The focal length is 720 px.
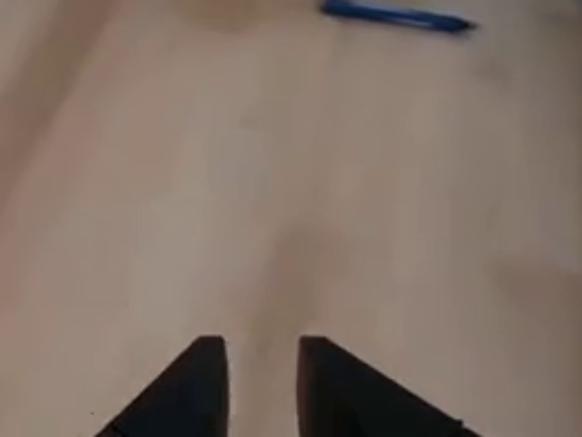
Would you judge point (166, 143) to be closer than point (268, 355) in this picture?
No

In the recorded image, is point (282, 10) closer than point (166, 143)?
No

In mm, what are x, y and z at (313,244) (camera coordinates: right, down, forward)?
(9, 11, 310)

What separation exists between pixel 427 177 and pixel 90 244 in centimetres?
16.0

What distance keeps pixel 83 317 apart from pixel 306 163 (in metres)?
0.126

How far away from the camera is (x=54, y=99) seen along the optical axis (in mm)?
321

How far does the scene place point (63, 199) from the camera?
0.292 m

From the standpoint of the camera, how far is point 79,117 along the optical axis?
12.53 inches

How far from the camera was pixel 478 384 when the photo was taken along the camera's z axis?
29.0cm

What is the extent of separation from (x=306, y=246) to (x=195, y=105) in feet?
0.289

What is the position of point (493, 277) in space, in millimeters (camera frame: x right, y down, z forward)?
(86, 26, 323)

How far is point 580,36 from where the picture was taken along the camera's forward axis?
44.3 cm

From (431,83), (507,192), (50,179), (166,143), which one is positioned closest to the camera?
(50,179)

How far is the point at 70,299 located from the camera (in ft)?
0.874

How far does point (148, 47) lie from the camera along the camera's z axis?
1.161 feet

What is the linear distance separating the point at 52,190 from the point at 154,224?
0.045m

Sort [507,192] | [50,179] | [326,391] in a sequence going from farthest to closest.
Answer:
1. [507,192]
2. [50,179]
3. [326,391]

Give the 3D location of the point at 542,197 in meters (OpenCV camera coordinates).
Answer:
(0.118, -0.010, 0.360)

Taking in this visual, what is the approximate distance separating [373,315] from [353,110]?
4.45 inches

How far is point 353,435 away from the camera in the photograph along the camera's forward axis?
0.078 m

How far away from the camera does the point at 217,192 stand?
1.026 ft

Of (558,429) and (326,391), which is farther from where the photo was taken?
(558,429)

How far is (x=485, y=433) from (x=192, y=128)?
178mm
